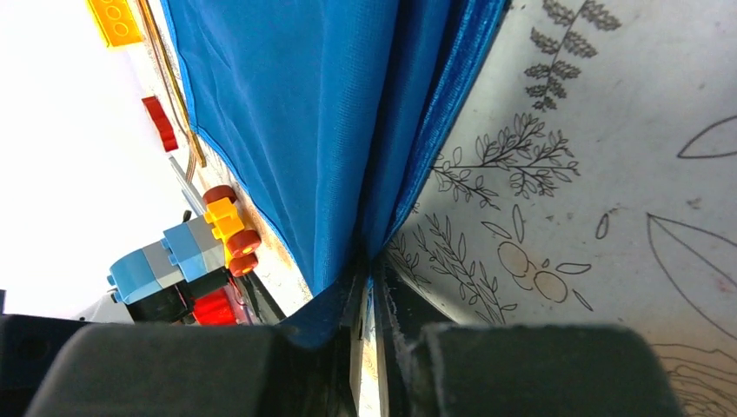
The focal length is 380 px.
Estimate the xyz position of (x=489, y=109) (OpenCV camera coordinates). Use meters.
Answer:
(0.025, -0.022, 0.081)

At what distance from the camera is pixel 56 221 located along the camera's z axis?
66.5cm

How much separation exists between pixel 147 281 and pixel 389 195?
27.8cm

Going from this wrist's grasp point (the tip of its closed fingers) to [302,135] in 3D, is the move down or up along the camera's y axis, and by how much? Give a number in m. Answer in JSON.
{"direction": "up", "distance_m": 0.051}

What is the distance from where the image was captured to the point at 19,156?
59.2 centimetres

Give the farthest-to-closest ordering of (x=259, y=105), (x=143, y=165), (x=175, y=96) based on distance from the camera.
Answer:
(x=143, y=165), (x=175, y=96), (x=259, y=105)

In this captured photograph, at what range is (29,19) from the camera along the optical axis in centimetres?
53.0

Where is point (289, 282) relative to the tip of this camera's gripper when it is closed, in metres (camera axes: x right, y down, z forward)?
(-0.067, 0.039, 0.158)

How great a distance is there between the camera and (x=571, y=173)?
0.071 meters

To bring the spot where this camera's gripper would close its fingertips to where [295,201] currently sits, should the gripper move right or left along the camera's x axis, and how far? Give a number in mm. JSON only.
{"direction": "left", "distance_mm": 37}

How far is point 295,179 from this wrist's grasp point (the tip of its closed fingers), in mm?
56

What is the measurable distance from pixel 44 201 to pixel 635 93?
0.840m

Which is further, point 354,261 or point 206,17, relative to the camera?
point 206,17

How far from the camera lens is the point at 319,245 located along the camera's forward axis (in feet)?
0.454

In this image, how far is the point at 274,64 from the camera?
15.1 cm

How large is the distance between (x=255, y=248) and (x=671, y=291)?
1.026 ft

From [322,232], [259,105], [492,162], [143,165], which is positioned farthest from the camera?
[143,165]

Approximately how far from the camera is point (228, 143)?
25.4 cm

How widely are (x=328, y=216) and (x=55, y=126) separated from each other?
704 mm

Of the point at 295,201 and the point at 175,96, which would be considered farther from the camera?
the point at 175,96

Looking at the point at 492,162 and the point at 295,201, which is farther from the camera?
the point at 295,201

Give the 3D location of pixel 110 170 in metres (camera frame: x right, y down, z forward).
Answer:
(-0.479, -0.077, 0.683)

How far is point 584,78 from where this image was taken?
0.205 feet

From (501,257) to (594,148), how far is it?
3.8cm

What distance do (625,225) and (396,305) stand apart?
0.050 metres

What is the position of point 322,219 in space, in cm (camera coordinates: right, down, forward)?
(-1.7, 0.2, 13.0)

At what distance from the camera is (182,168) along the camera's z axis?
0.633 meters
